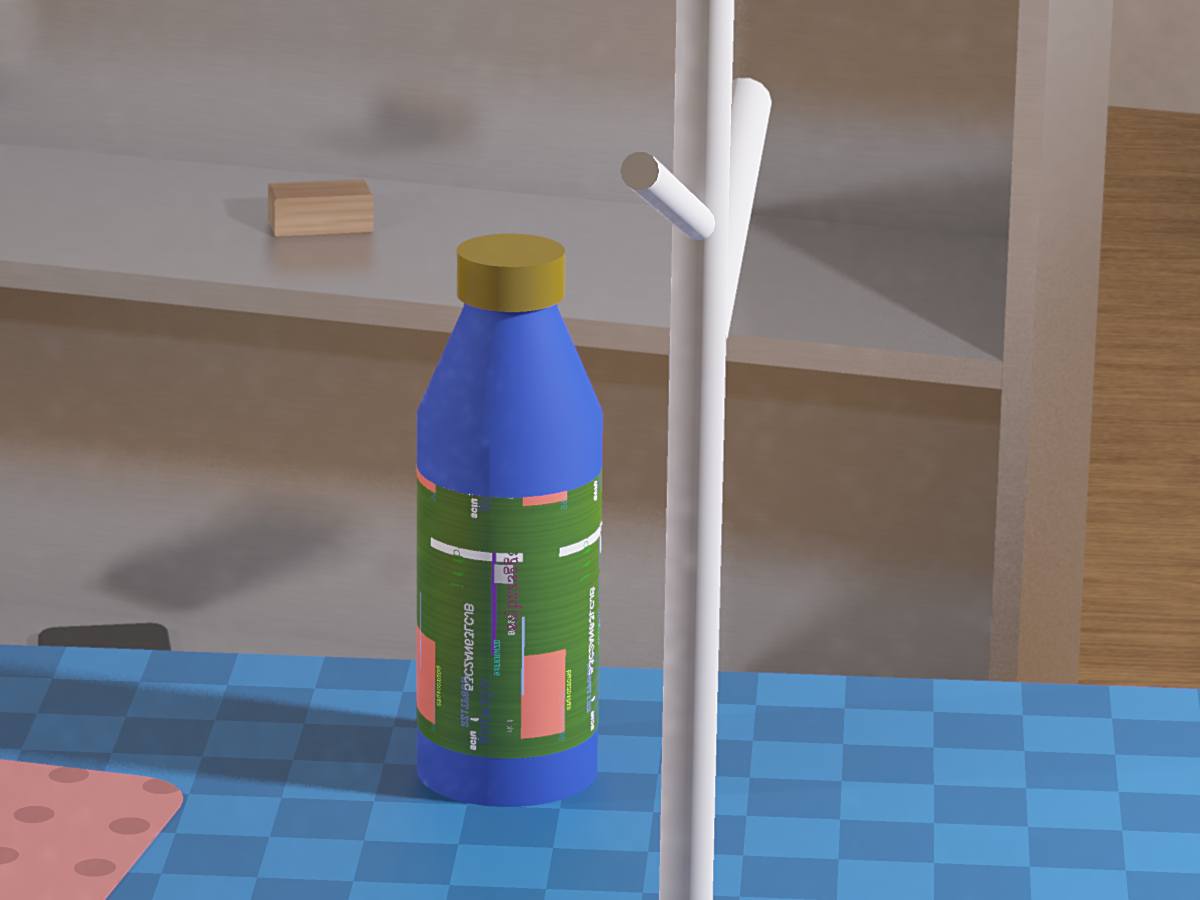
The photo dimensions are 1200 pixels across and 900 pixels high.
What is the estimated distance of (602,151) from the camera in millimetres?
2450

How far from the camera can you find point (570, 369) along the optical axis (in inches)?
52.29

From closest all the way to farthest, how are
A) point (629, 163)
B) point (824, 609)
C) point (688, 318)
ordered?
point (629, 163) → point (688, 318) → point (824, 609)

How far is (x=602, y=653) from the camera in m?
2.55

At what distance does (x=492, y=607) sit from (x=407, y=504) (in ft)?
3.98

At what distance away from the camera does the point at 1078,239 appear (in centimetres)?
232.5

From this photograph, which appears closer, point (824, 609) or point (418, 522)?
point (418, 522)

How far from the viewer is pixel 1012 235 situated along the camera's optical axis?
2210 millimetres

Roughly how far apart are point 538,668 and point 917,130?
3.596ft

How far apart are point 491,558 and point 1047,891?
178mm

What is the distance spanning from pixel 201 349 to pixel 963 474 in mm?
414

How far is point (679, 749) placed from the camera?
1.08 meters

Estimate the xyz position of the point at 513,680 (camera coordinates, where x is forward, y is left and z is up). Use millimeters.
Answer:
(1342, 24, -65)

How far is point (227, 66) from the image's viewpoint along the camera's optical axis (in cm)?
249.0

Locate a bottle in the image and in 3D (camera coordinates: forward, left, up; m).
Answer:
(508, 540), at (1.328, 0.025, -0.025)

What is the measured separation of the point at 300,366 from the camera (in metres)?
2.54

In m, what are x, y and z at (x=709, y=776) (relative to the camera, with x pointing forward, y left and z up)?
(1.085, -0.025, -0.074)

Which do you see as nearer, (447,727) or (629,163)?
(629,163)
